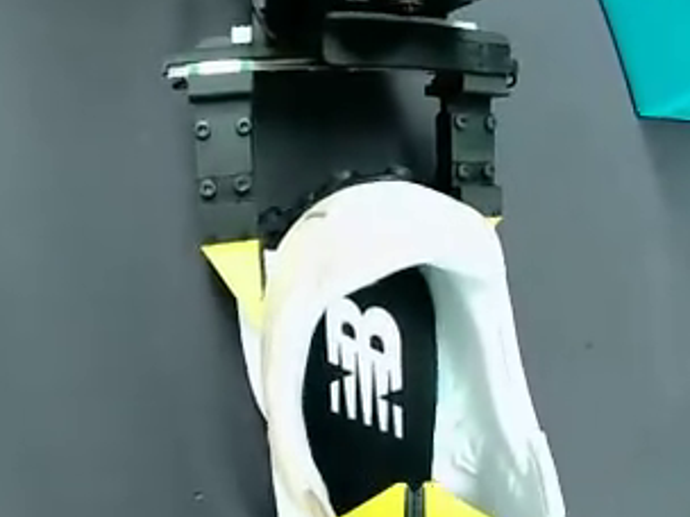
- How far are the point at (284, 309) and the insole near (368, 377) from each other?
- 5.7 cm
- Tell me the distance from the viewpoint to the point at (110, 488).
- 19.6 cm
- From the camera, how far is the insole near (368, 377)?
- 18.1 cm
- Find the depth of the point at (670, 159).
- 27.2 cm
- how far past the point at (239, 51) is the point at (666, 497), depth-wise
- 9.8 cm
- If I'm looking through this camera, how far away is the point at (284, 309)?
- 14.1 cm
